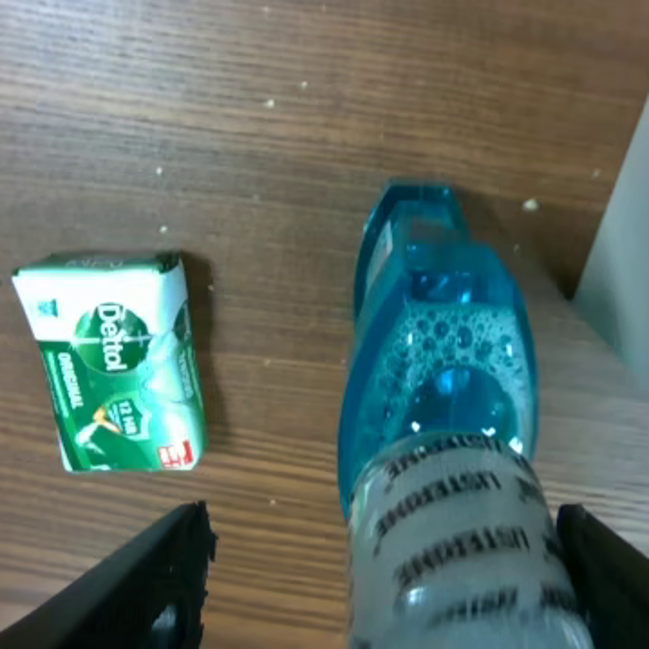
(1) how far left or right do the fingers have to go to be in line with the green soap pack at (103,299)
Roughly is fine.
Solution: left: 10 centimetres
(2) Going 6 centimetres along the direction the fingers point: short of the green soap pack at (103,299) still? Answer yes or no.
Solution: yes
